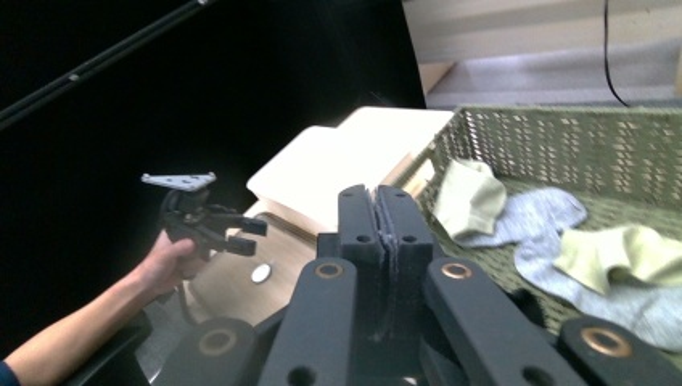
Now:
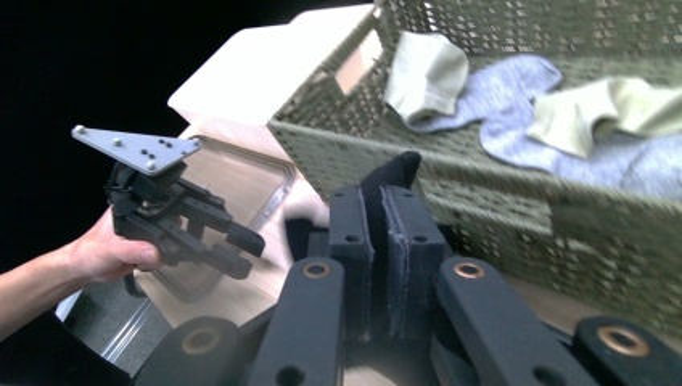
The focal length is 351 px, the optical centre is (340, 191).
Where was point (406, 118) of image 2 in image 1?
[451, 234]
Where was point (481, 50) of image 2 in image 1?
[518, 175]
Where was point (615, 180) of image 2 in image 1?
[627, 320]
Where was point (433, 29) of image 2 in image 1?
[477, 153]
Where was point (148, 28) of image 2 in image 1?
[224, 99]
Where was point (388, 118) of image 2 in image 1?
[435, 226]
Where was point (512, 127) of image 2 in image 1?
[541, 255]
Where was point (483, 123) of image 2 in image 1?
[517, 245]
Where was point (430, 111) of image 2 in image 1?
[472, 231]
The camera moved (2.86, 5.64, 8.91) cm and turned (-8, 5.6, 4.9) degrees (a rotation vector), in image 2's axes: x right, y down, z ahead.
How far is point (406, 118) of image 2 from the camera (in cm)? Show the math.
Same point in image 1: (451, 234)
Lens distortion: small
Without the rotation = (451, 234) rotated by (8, -5.6, -4.9) degrees = (415, 176)
Shift in y = 176 - 118 = 58 px
Pixels from centre = 176 - 191 = -15 px
Depth = (focal length * move down - pixels from centre * move ahead) / shift = (351 * 5.64 - (-15) * 8.91) / 58 = (1979.64 - (-133.65)) / 58 = 2113.29 / 58 = 36.4 cm
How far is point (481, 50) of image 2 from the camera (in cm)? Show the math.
Same point in image 1: (518, 175)
Lens distortion: small
Without the rotation = (518, 175) rotated by (8, -5.6, -4.9) degrees = (476, 114)
Shift in y = 114 - 50 = 64 px
Pixels from centre = 114 - 191 = -77 px
Depth = (focal length * move down - pixels from centre * move ahead) / shift = (351 * 5.64 - (-77) * 8.91) / 64 = (1979.64 - (-686.07)) / 64 = 2665.71 / 64 = 41.7 cm
